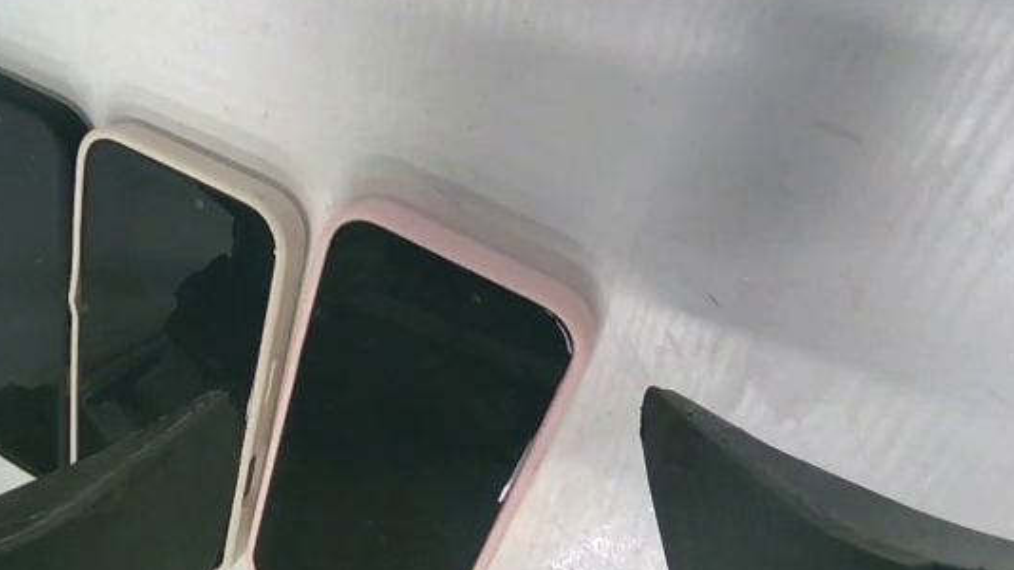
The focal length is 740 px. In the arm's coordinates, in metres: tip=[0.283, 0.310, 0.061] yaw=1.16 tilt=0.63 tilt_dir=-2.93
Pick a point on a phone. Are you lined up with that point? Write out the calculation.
Phone: pixel (437, 356)
Going straight down, the gripper lands at: (504, 335)
Error right in the picture ≈ -0.018 m
Error up in the picture ≈ -0.009 m
Picture right, in the arm's axes = (cos(yaw), sin(yaw)) = (cos(1.16), sin(1.16)) = (0.399, 0.917)
Picture up, in the arm's axes = (-sin(yaw), cos(yaw)) = (-0.917, 0.399)
Move = error right · picture right + error up · picture up = -0.018 · (0.399, 0.917) + (-0.009) · (-0.917, 0.399) = (0.001, -0.020) m
Target = tip + move = (0.283, 0.310) + (0.001, -0.020) = (0.284, 0.290) m
Distance to move = √(0.001² + (-0.020)²) = 0.02002 m
Lined up (within 0.02 m)? 0.02002 ≥ 0.02, so no
